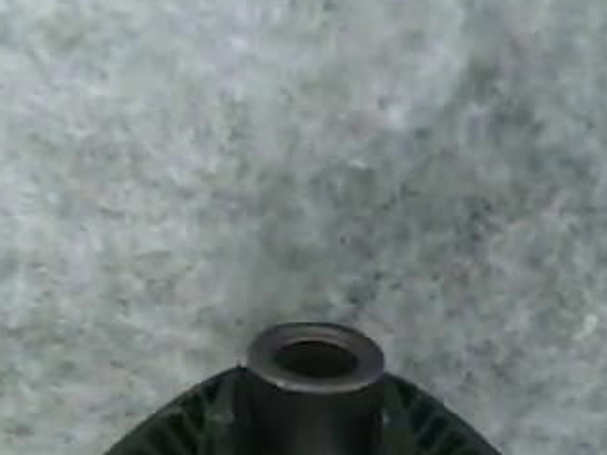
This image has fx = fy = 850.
depth at the point at [427, 359]: 0.131 metres.
the point at [300, 55] depth: 0.128 metres.
camera-nearest of the point at [31, 397] and the black sleeve at [310, 454]: The black sleeve at [310, 454].
the point at [257, 86]–the black sleeve at [310, 454] distance: 0.054 metres.
